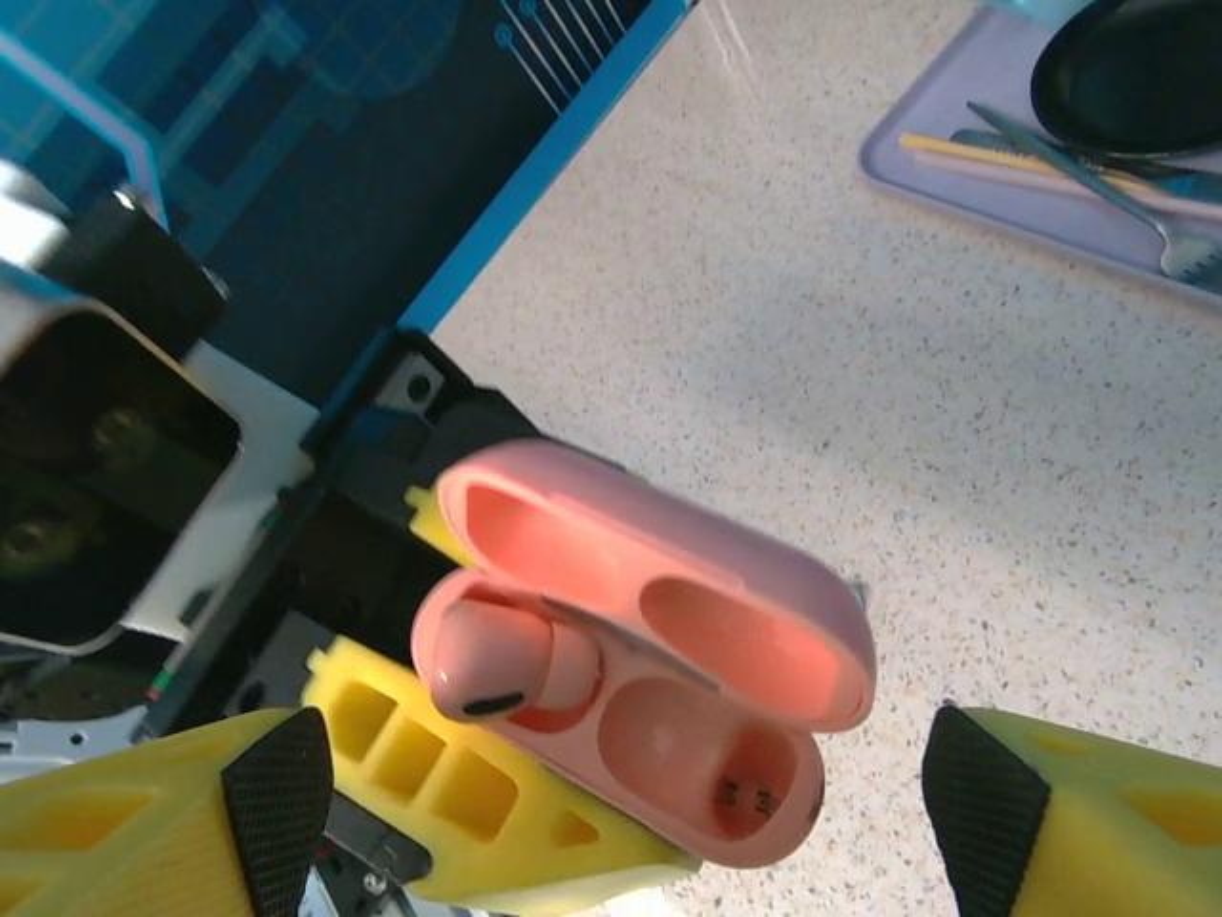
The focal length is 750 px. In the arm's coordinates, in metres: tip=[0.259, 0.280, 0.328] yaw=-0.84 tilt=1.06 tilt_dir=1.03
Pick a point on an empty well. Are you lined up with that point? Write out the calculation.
Empty well: pixel (678, 736)
Going straight down, the gripper lands at: (643, 750)
Error right in the image ~ 0.004 m
Error up in the image ~ 0.002 m
Image right, in the arm's axes = (cos(yaw), sin(yaw)) = (cos(-0.84), sin(-0.84)) = (0.667, -0.745)
Image up, in the arm's axes = (-sin(yaw), cos(yaw)) = (0.745, 0.667)
Move = error right * image right + error up * image up = 0.004 * (0.667, -0.745) + 0.002 * (0.745, 0.667) = (0.004, -0.002) m
Target = tip + move = (0.259, 0.280) + (0.004, -0.002) = (0.263, 0.278) m
Distance to move = sqrt(0.004**2 + (-0.002)**2) = 0.004 m
Lined up (within 0.02 m)? 0.004 < 0.02, so yes
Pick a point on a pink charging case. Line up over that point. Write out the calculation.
Pink charging case: pixel (650, 669)
Going straight down, the gripper lands at: (643, 750)
Error right in the image ~ 0.002 m
Error up in the image ~ 0.010 m
Image right, in the arm's axes = (cos(yaw), sin(yaw)) = (cos(-0.84), sin(-0.84)) = (0.667, -0.745)
Image up, in the arm's axes = (-sin(yaw), cos(yaw)) = (0.745, 0.667)
Move = error right * image right + error up * image up = 0.002 * (0.667, -0.745) + 0.010 * (0.745, 0.667) = (0.009, 0.005) m
Target = tip + move = (0.259, 0.280) + (0.009, 0.005) = (0.268, 0.285) m
Distance to move = sqrt(0.009**2 + 0.005**2) = 0.010 m
Lined up before moving (within 0.02 m)? 0.010 < 0.02, so yes
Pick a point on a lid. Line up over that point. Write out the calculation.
Lid: pixel (659, 574)
Going straight down, the gripper lands at: (643, 750)
Error right in the image ~ 0.012 m
Error up in the image ~ 0.016 m
Image right, in the arm's axes = (cos(yaw), sin(yaw)) = (cos(-0.84), sin(-0.84)) = (0.667, -0.745)
Image up, in the arm's axes = (-sin(yaw), cos(yaw)) = (0.745, 0.667)
Move = error right * image right + error up * image up = 0.012 * (0.667, -0.745) + 0.016 * (0.745, 0.667) = (0.020, 0.002) m
Target = tip + move = (0.259, 0.280) + (0.020, 0.002) = (0.279, 0.282) m
Distance to move = sqrt(0.020**2 + 0.002**2) = 0.02010 m
Lined up before moving (within 0.02 m)? 0.02010 >= 0.02, so no
